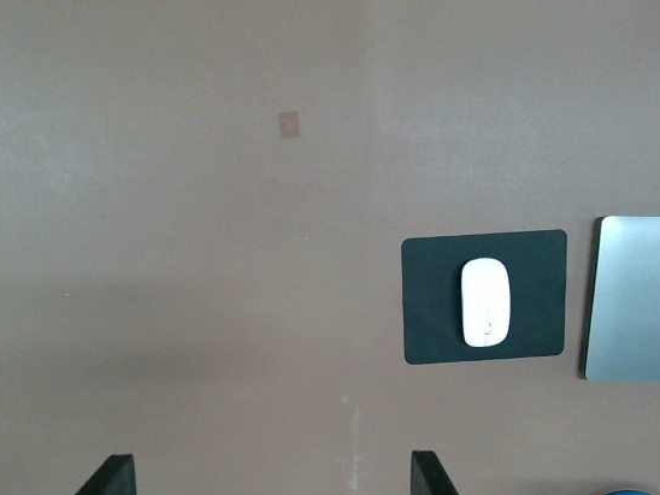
Operator: Edge to edge, how wide is the white mouse seen at (484,276)?
Robot: 0.058 m
Operator: What size is the white mouse seen at (484,276) along its longest edge?
Robot: 0.109 m
Operator: From where this photo was taken, how far away is the white mouse seen at (484,276)?
Robot: 0.568 m
